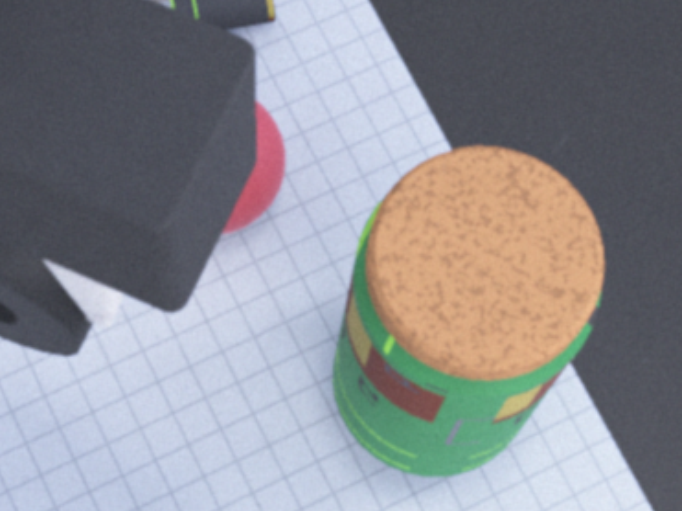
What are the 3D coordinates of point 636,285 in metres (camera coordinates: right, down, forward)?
(0.288, 0.030, 1.647)

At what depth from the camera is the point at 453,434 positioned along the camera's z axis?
55.5 cm

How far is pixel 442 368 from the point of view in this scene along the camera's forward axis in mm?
495

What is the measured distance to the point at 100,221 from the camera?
308 mm

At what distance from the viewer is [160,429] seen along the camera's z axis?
62.9 centimetres

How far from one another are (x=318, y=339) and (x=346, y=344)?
0.084 meters

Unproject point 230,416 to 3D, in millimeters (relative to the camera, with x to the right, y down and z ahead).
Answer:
(-41, 60, 633)

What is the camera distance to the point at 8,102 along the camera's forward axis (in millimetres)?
306

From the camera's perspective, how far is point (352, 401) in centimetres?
59.2

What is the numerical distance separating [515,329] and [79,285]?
0.151m

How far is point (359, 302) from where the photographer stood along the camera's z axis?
511 millimetres

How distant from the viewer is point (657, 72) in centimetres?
172.1

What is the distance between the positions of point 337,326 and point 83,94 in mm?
347
